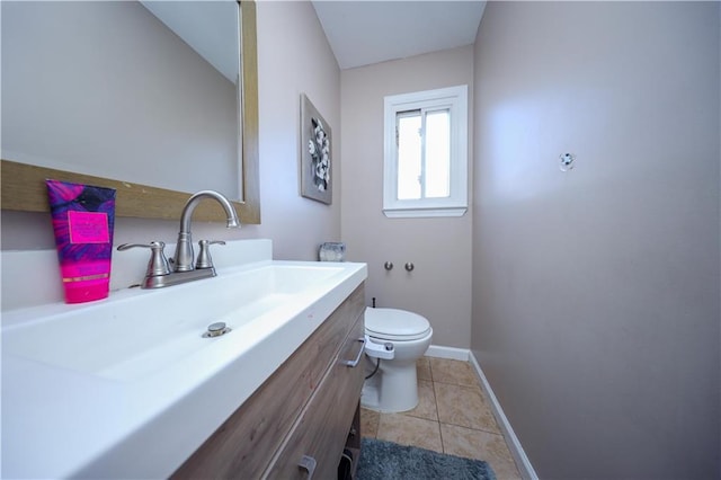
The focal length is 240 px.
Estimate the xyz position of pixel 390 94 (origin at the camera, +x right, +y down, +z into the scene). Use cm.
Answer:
(23, -110, 180)

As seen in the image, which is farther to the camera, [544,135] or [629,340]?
[544,135]

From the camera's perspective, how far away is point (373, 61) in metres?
1.81

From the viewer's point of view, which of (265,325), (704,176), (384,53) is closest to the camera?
(265,325)

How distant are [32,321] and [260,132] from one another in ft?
2.73

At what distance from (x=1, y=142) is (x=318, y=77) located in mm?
1422

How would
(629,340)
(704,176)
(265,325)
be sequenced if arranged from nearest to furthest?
(265,325)
(704,176)
(629,340)

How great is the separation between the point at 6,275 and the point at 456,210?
1.84m

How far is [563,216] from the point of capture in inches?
29.4

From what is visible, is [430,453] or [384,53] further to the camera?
[384,53]

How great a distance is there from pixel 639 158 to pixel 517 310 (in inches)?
27.5

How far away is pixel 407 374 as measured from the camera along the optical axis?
127 cm

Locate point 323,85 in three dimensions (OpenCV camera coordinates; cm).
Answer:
(-24, -102, 156)

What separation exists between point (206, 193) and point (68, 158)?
0.23 meters

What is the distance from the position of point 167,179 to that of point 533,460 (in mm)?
1494

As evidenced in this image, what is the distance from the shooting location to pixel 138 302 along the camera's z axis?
17.9 inches

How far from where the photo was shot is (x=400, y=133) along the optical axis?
183cm

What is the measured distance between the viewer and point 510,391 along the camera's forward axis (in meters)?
1.05

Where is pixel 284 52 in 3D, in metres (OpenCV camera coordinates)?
(-0.36, -0.89, 1.12)

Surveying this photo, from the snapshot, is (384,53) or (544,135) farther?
(384,53)

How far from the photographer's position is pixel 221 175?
31.0 inches

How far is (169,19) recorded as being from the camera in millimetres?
649

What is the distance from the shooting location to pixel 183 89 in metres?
0.68
